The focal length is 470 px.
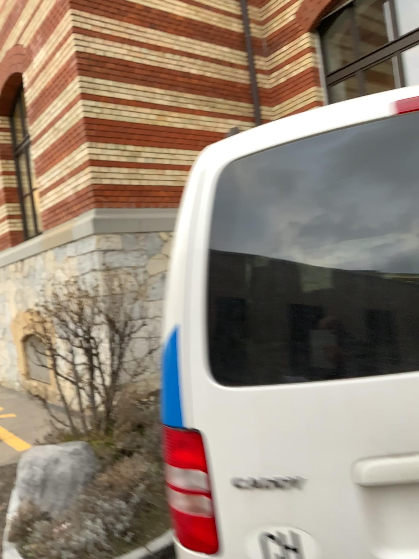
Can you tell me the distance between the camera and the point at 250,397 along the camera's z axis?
3.53ft

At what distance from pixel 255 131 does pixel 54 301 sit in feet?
9.22

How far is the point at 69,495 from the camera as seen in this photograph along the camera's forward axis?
2.91m

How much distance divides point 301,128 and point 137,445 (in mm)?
3142

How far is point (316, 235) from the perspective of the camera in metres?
1.09

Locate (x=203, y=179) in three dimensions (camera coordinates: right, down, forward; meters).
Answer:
(-0.01, -0.25, 1.24)

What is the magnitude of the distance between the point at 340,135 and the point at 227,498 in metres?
0.91

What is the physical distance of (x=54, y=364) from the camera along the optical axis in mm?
3748

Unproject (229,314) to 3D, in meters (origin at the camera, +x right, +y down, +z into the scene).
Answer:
(0.05, 0.10, 1.13)

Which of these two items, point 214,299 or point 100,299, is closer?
point 214,299

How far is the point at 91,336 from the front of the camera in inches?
145

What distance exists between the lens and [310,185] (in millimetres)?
1122

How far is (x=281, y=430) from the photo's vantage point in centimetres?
104

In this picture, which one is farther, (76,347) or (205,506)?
(76,347)

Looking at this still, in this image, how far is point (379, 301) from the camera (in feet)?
3.33

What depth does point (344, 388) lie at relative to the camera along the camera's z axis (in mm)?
1001

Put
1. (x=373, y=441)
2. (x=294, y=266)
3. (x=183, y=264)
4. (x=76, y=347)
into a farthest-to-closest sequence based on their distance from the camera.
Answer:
(x=76, y=347)
(x=183, y=264)
(x=294, y=266)
(x=373, y=441)

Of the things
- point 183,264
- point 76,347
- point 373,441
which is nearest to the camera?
point 373,441

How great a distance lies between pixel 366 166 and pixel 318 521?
0.80 meters

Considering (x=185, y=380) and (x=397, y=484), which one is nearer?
(x=397, y=484)

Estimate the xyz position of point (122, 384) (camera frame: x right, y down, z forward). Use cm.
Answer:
(-77, 99, 416)

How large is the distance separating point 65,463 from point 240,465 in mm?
2419

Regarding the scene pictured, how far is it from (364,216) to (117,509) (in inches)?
95.5
